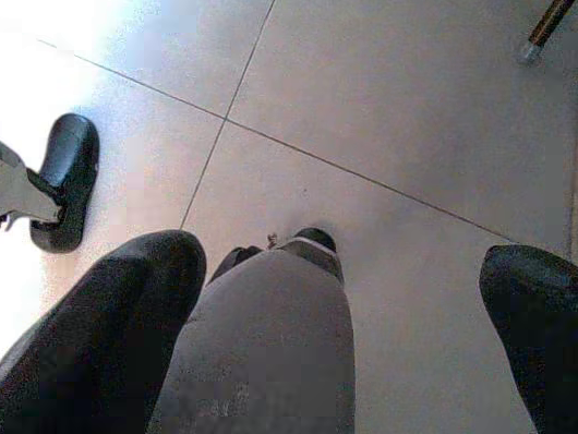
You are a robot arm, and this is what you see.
The real-world distance between the spot at [86, 313] and the spot at [34, 12] is approximately 0.682 m.
From where the picture was taken, the spot at [443, 118] is about 0.586 m away.
Looking through the camera, the spot at [428, 177] is about 0.593 m away.
The camera is separated from the spot at [86, 313] by 0.064 m.
Seen from the camera, the spot at [34, 12] lies at a depth of 0.599 m.
In the comparison between the spot at [124, 229] and the spot at [0, 192], the closer to the camera is the spot at [0, 192].
